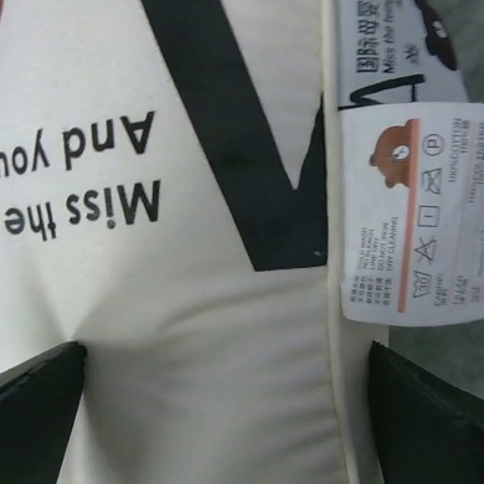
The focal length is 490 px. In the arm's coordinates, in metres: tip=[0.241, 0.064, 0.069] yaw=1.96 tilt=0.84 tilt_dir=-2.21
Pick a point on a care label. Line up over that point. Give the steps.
Care label: pixel (427, 210)
Spot straight below the gripper: (221, 355)
Gap right in the image ≈ 0.057 m
Gap up in the image ≈ 0.045 m
Image right, in the arm's axes = (cos(yaw), sin(yaw)) = (cos(1.96), sin(1.96)) = (-0.379, 0.925)
Image up, in the arm's axes = (-sin(yaw), cos(yaw)) = (-0.925, -0.379)
Move = gap right * image right + gap up * image up = 0.057 * (-0.379, 0.925) + 0.045 * (-0.925, -0.379) = (-0.063, 0.036) m
New position = tip + move = (0.241, 0.064) + (-0.063, 0.036) = (0.178, 0.100) m
Length of the move = sqrt((-0.063)^2 + 0.036^2) = 0.073 m
Lined up before the move (within 0.02 m)? 0.073 >= 0.02, so no
